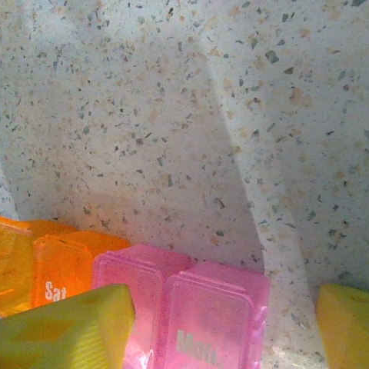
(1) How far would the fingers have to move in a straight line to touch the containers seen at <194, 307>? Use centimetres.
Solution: Around 0.9 centimetres, I'd say.
